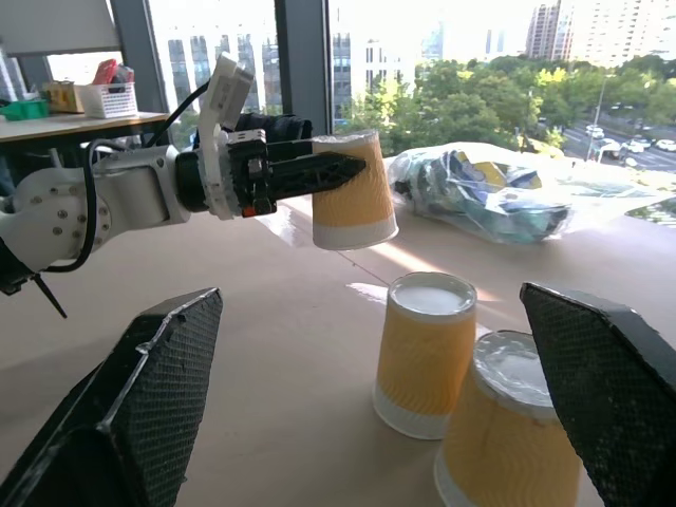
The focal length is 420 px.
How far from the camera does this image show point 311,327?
0.364 meters

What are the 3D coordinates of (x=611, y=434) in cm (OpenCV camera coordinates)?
(4.7, 3.0, 6.8)

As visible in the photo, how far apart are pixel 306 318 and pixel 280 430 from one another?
123 mm

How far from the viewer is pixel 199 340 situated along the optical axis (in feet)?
0.277

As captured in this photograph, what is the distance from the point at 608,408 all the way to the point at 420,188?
0.521 metres

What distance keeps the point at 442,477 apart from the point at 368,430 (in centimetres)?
5.6

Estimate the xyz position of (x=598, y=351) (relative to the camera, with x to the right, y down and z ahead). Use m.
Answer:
(0.047, 0.017, 0.072)

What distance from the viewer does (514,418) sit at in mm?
182

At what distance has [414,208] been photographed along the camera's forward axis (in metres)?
0.603

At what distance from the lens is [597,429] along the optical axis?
7.2cm

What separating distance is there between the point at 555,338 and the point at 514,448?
12.6cm

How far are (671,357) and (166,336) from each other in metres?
0.081

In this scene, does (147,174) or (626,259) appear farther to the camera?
(626,259)

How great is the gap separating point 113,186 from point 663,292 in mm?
497

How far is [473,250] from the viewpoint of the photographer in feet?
1.644

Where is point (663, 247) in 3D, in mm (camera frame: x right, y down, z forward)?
(397, -5, 490)

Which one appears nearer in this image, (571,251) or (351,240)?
(351,240)

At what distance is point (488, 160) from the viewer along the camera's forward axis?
0.567 meters

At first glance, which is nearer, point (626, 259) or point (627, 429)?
point (627, 429)

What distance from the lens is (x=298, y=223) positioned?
1.940 ft

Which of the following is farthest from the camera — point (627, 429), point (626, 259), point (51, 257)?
point (626, 259)

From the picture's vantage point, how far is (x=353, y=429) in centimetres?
26.6

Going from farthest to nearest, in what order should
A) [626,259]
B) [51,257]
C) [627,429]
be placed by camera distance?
[626,259] > [51,257] > [627,429]
